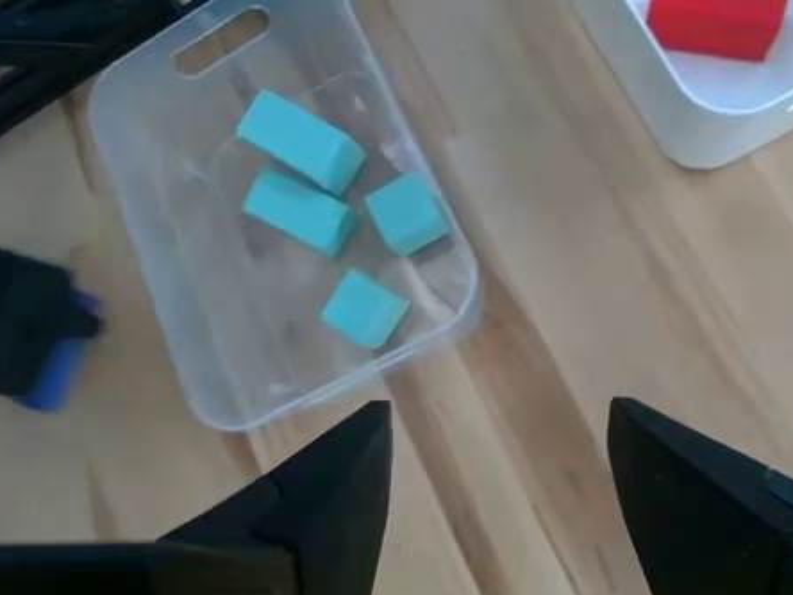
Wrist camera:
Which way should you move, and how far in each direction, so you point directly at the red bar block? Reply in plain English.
Depth aside, aligning with the red bar block needs a move of 12.0 cm right and 8.9 cm up.
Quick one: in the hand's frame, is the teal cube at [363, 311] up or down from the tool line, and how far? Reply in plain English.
The up/down move of the end effector in its own frame that lines it up with the teal cube at [363, 311] is 4.1 cm down.
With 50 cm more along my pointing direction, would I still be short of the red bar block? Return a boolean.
false
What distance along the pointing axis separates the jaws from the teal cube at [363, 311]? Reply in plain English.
Measured along the approach axis, the fingertips are short of the teal cube at [363, 311] by 18.0 cm.
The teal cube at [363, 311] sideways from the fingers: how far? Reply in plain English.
The horizontal offset in the image from the tool tip to the teal cube at [363, 311] is 5.5 cm left.
